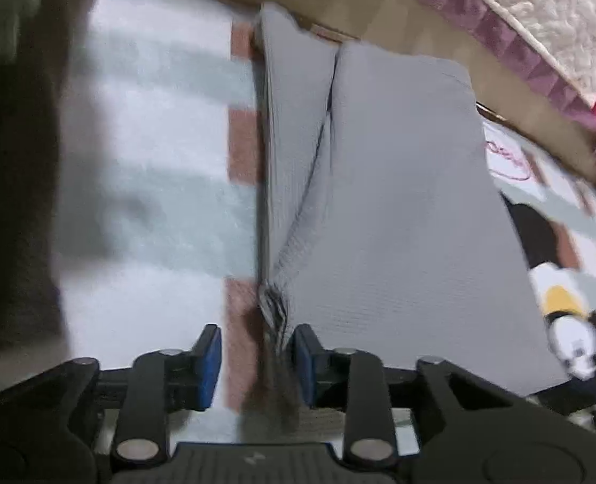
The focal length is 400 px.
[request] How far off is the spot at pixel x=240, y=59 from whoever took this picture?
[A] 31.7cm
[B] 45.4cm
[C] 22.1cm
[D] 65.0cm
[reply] A
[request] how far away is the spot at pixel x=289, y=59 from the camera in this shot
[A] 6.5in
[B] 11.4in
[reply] B
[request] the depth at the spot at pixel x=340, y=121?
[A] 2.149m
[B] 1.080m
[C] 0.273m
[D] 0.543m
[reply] C
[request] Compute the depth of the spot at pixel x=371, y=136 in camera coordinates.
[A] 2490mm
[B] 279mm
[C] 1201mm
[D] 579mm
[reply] B
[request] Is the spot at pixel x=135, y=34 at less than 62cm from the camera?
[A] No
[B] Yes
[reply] B
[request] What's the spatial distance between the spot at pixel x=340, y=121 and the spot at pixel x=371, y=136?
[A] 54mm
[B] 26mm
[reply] B
